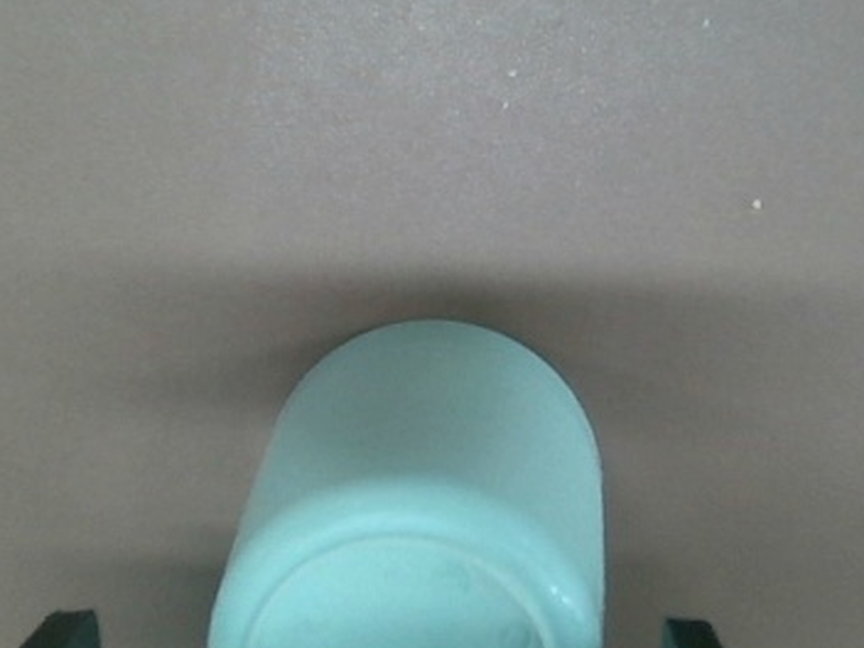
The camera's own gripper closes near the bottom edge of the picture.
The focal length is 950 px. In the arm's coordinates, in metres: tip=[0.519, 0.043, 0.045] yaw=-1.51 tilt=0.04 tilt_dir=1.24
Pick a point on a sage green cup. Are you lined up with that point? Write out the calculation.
Sage green cup: pixel (411, 573)
Where the gripper would land: (390, 641)
Gap right in the image ≈ 0.006 m
Gap up in the image ≈ 0.026 m
Image right, in the arm's axes = (cos(yaw), sin(yaw)) = (cos(-1.51), sin(-1.51)) = (0.061, -0.998)
Image up, in the arm's axes = (-sin(yaw), cos(yaw)) = (0.998, 0.061)
Move = gap right · image right + gap up · image up = 0.006 · (0.061, -0.998) + 0.026 · (0.998, 0.061) = (0.026, -0.004) m
New position = tip + move = (0.519, 0.043) + (0.026, -0.004) = (0.545, 0.039) m
Distance to move = √(0.026² + (-0.004)²) = 0.026 m
Lined up (within 0.02 m)? 0.026 ≥ 0.02, so no
